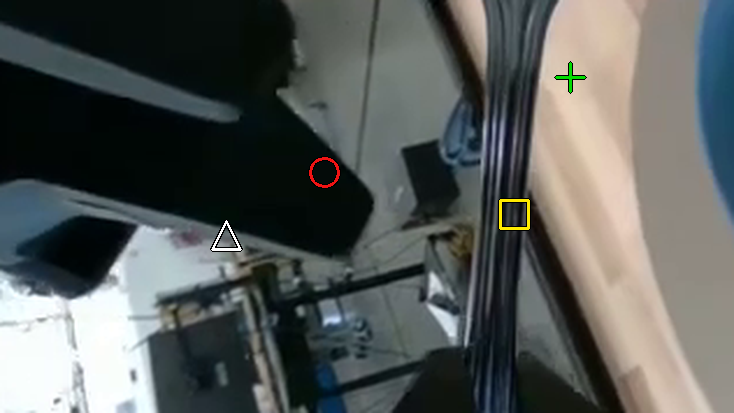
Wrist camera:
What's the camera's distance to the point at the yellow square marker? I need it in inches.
4.2
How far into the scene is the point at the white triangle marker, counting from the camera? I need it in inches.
4.7
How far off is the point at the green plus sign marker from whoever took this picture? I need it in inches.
20.1
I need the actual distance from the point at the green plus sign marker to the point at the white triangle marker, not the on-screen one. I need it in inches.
17.1
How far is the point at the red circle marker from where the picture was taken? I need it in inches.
4.7
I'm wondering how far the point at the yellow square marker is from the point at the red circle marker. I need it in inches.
1.2
